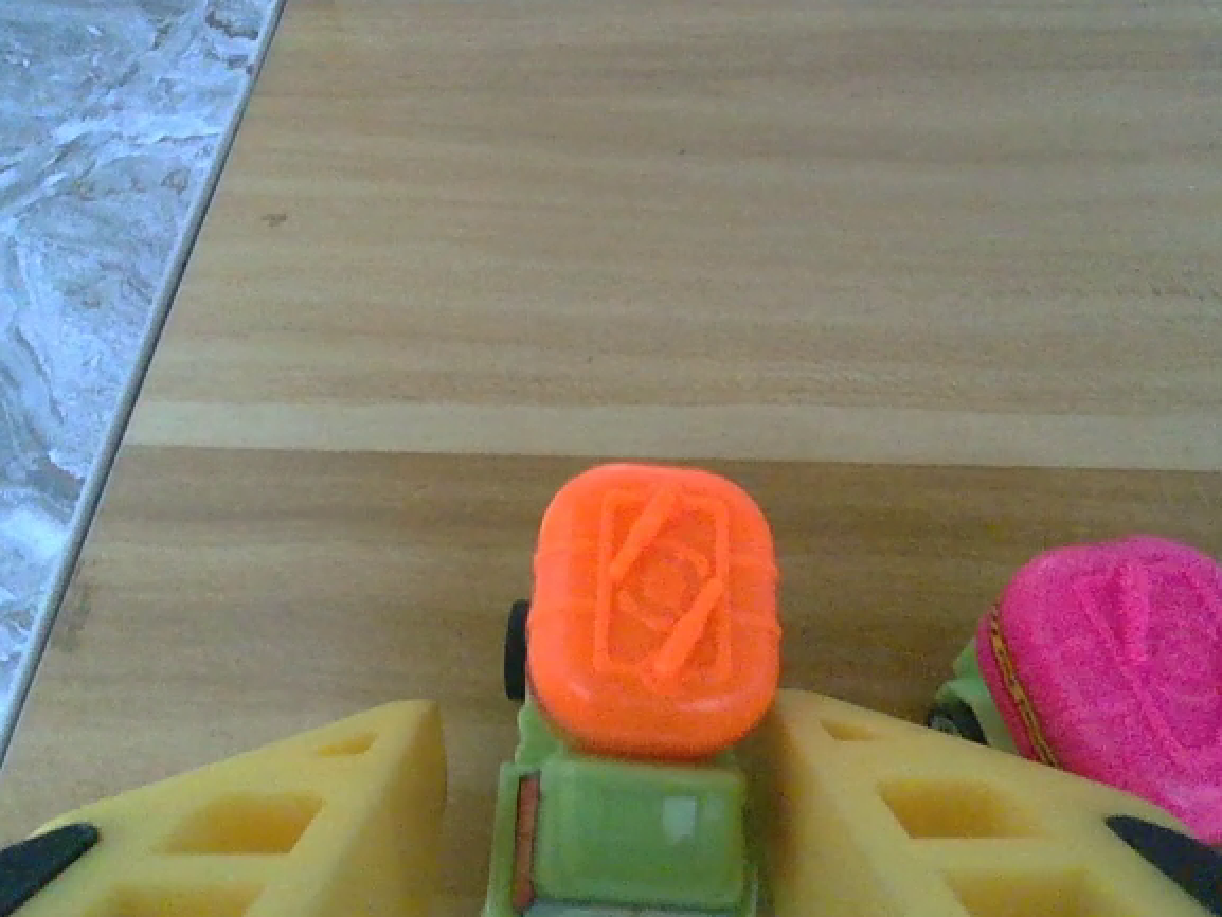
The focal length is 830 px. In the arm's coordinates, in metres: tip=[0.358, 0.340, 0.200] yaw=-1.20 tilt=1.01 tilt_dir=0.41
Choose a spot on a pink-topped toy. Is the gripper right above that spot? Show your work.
Pink-topped toy: at (1129, 685)
Going straight down, the gripper lands at: (600, 737)
Offset right in the image ≈ 0.052 m
Offset up in the image ≈ 0.000 m
Image right, in the arm's axes = (cos(yaw), sin(yaw)) = (cos(-1.20), sin(-1.20)) = (0.362, -0.932)
Image up, in the arm's axes = (-sin(yaw), cos(yaw)) = (0.932, 0.362)
Move = offset right × image right + offset up × image up = 0.052 × (0.362, -0.932) + 0.000 × (0.932, 0.362) = (0.019, -0.048) m
New position = tip + move = (0.358, 0.340) + (0.019, -0.048) = (0.377, 0.292) m
Length of the move = √(0.019² + (-0.048)²) = 0.052 m
Lined up (within 0.02 m)? 0.052 ≥ 0.02, so no
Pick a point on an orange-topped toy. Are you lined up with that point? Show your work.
Orange-topped toy: at (657, 610)
Going straight down, the gripper lands at: (600, 737)
Offset right in the image ≈ 0.007 m
Offset up in the image ≈ 0.008 m
Image right, in the arm's axes = (cos(yaw), sin(yaw)) = (cos(-1.20), sin(-1.20)) = (0.362, -0.932)
Image up, in the arm's axes = (-sin(yaw), cos(yaw)) = (0.932, 0.362)
Move = offset right × image right + offset up × image up = 0.007 × (0.362, -0.932) + 0.008 × (0.932, 0.362) = (0.010, -0.004) m
New position = tip + move = (0.358, 0.340) + (0.010, -0.004) = (0.368, 0.336) m
Length of the move = √(0.010² + (-0.004)²) = 0.011 m
Lined up (within 0.02 m)? 0.011 < 0.02, so yes
